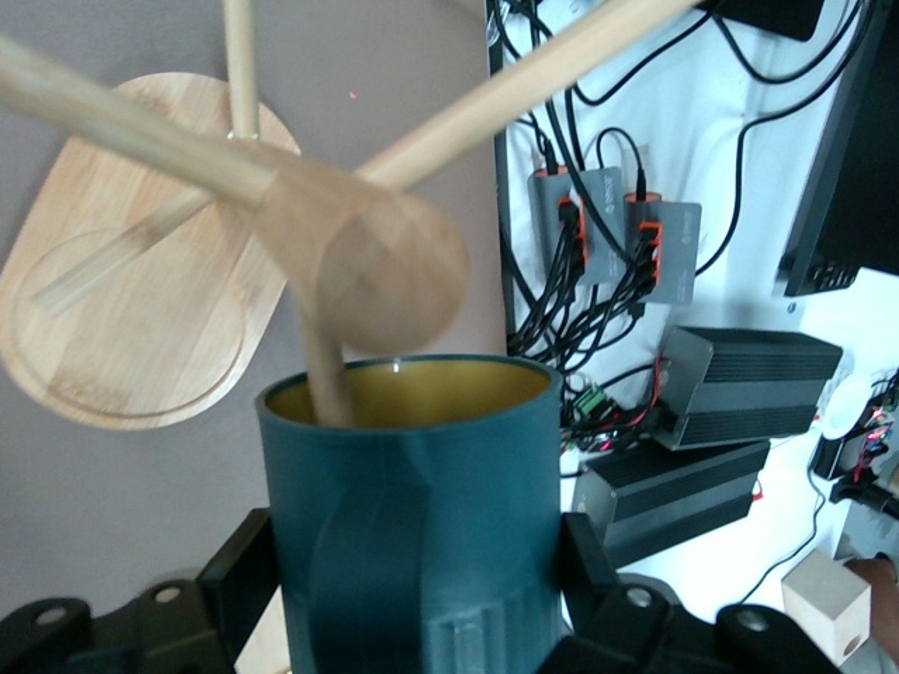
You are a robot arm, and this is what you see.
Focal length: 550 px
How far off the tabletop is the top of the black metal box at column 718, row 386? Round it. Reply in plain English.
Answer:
It reaches 6 cm.
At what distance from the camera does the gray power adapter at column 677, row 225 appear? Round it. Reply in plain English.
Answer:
Roughly 45 cm.
